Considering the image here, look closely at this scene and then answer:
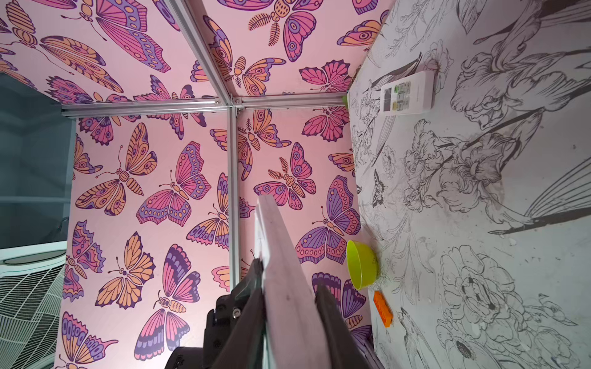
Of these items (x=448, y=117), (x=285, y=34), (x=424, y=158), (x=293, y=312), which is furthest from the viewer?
(x=285, y=34)

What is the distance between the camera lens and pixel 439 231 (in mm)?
299

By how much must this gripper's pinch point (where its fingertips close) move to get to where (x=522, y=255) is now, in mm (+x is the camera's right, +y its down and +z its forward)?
(219, 17, 100)

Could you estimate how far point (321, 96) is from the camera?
711mm

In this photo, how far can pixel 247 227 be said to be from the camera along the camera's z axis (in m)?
0.671

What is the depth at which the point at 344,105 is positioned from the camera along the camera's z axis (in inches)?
28.77

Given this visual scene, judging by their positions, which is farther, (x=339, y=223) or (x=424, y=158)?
(x=339, y=223)

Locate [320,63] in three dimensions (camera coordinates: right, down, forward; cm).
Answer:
(8.5, -30.2, 57.7)

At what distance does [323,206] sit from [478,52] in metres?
0.515

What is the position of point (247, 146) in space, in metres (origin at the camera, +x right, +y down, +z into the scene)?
(-0.146, -0.106, 0.711)

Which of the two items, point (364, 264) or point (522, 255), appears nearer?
point (522, 255)

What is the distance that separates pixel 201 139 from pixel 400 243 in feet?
2.130

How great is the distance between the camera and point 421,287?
34.6 cm

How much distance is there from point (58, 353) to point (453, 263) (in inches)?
40.98

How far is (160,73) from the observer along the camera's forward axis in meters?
0.577

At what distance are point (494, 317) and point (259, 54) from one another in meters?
0.614

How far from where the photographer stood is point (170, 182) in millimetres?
691

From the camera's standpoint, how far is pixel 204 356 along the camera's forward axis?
0.066 m

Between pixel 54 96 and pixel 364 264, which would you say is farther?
pixel 54 96

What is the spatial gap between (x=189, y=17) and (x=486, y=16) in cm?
44.5

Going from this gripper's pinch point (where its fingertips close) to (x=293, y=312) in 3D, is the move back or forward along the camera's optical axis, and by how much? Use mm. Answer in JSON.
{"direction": "back", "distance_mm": 19}

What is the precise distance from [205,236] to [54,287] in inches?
72.37

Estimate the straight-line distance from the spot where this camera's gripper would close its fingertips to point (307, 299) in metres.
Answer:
0.017

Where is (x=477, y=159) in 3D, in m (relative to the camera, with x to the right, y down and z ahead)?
(0.211, -0.021, 0.234)

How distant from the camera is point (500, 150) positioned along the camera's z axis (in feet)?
0.687

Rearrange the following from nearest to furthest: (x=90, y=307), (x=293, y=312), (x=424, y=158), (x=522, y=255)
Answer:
(x=293, y=312), (x=522, y=255), (x=424, y=158), (x=90, y=307)

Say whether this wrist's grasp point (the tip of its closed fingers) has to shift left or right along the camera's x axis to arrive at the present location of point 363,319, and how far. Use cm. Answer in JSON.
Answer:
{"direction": "right", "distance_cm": 2.8}
